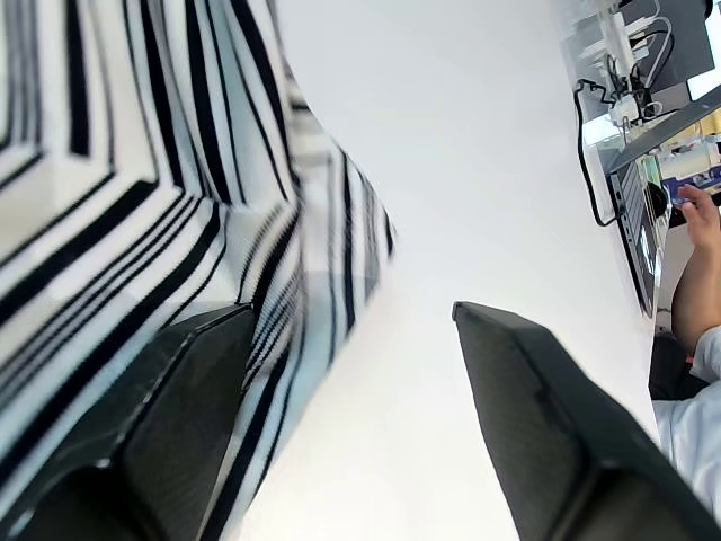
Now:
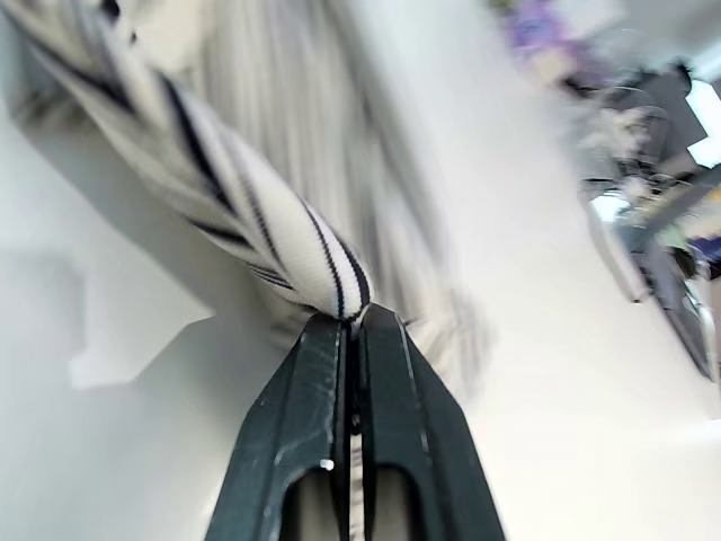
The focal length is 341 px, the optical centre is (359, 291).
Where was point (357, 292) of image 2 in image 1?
moved
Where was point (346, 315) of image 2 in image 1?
moved
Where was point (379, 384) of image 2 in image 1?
on the gripper
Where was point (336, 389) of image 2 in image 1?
on the gripper
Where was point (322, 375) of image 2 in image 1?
on the gripper
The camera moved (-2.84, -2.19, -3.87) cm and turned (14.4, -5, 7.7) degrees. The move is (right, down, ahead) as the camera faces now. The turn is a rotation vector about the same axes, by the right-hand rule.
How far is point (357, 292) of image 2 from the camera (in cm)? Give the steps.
In image 1: it moved, so can't triangulate
Depth ≈ 8.2 cm
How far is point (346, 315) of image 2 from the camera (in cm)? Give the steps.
In image 1: it moved, so can't triangulate
Depth ≈ 8.0 cm
